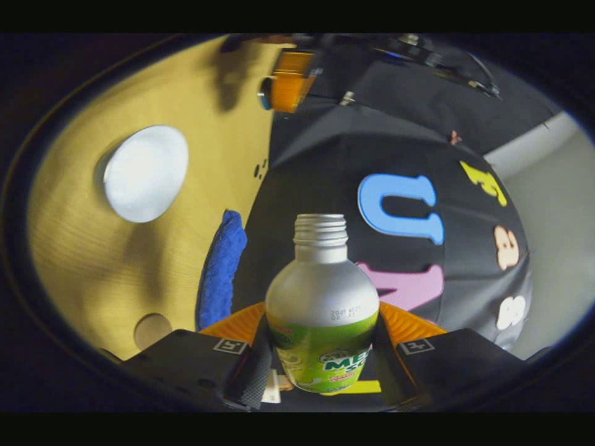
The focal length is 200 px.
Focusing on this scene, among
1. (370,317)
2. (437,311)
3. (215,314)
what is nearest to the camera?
(370,317)

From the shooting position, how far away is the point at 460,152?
1.752 ft

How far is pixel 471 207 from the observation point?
531mm

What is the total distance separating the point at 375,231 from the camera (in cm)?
57.5

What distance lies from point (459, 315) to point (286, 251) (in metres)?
0.661

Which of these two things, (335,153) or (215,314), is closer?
(215,314)

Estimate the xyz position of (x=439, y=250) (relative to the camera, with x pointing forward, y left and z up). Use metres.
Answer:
(0.530, -0.469, -0.104)

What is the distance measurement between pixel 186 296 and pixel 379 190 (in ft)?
1.990

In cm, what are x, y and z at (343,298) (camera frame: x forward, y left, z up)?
(8.8, -2.2, -4.2)

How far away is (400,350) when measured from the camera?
6.3 cm

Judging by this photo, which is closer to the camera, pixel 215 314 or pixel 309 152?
pixel 215 314

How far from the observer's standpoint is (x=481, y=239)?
0.527m

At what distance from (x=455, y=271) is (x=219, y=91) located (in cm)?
81.6

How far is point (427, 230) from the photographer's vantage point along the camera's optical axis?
0.552m

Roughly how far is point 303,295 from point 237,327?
4.9 centimetres

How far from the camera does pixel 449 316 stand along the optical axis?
43.8 centimetres

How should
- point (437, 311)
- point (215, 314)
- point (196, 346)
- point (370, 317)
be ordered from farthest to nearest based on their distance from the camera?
point (437, 311)
point (215, 314)
point (370, 317)
point (196, 346)

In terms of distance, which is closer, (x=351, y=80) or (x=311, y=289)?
(x=311, y=289)

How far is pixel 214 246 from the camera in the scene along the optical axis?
35.3 cm

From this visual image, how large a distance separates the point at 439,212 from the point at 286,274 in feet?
2.221

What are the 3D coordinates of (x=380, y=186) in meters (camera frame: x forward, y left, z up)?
(0.588, -0.266, 0.135)

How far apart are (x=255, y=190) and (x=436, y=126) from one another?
0.715 meters

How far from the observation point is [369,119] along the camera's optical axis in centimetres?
55.4
